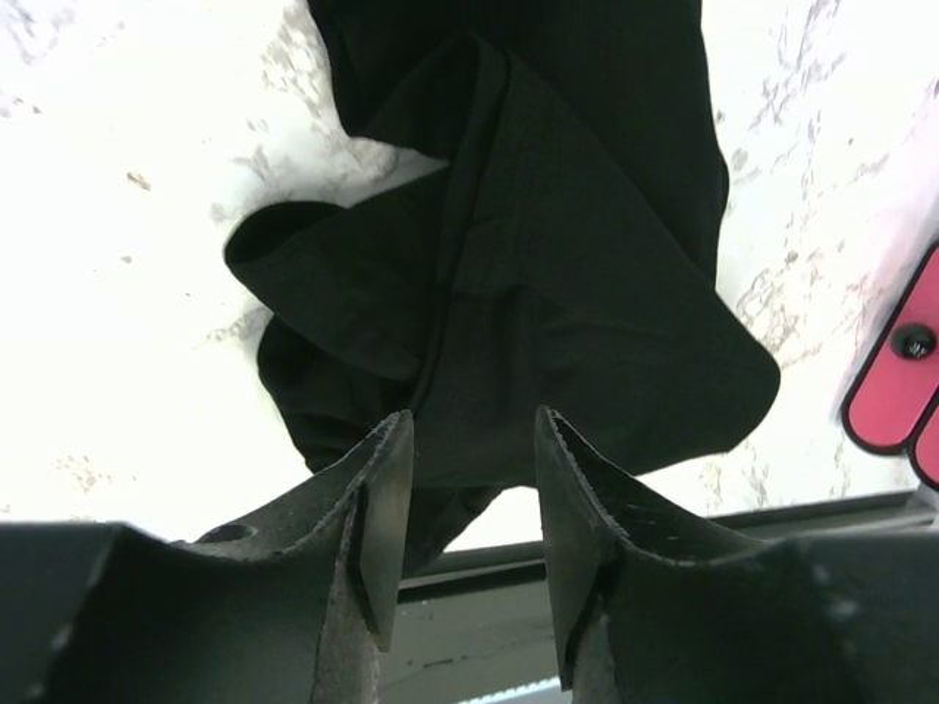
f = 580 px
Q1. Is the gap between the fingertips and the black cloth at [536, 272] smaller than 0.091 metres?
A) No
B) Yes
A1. A

